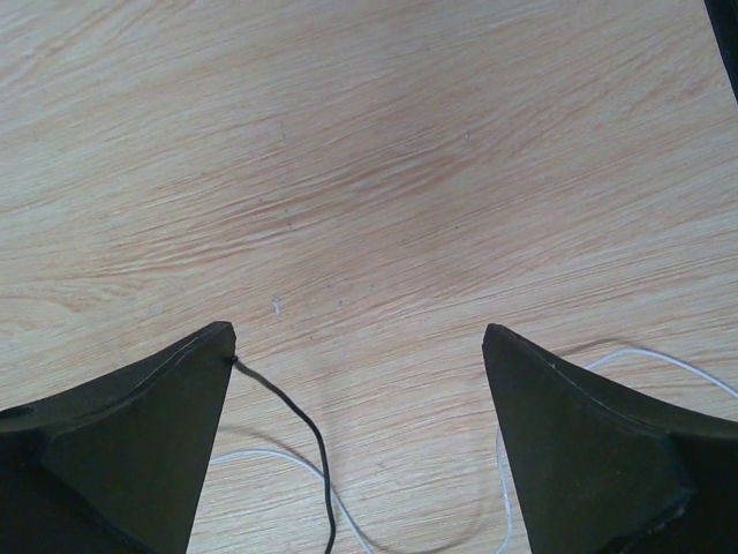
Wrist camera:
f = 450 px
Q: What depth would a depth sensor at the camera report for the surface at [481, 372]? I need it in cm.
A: About 22.0 cm
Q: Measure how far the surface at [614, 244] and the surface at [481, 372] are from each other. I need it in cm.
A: About 8.7 cm
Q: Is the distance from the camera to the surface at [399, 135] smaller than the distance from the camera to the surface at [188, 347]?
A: Nope
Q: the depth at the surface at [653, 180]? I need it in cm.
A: About 20.8 cm
